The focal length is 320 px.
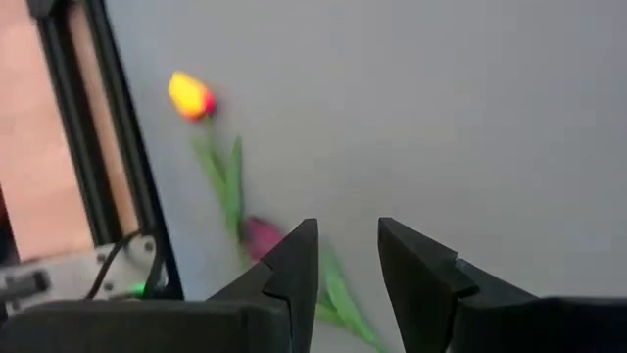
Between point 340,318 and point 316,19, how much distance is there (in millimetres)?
284

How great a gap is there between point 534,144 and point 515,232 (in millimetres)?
79

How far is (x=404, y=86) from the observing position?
288mm

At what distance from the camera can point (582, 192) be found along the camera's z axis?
10.62 inches

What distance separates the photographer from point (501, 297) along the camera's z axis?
0.057m

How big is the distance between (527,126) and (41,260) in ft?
1.682

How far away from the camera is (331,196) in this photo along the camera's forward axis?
0.998 feet

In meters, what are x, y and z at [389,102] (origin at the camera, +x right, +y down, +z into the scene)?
(0.067, -0.071, 0.291)

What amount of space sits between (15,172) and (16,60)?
0.122 meters

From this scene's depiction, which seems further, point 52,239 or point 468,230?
point 52,239

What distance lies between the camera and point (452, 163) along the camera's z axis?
28.6cm

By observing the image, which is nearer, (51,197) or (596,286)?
(596,286)

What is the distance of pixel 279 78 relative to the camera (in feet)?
0.999

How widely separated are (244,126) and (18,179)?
0.273 metres

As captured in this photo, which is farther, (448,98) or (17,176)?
(17,176)

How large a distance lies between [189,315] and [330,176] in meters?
0.271

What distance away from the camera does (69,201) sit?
335 mm

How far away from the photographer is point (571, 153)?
0.884ft

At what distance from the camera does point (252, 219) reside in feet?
1.024

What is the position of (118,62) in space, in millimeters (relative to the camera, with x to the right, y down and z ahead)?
(-207, -122, 328)

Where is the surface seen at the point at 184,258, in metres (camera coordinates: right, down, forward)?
(-0.135, 0.081, 0.324)
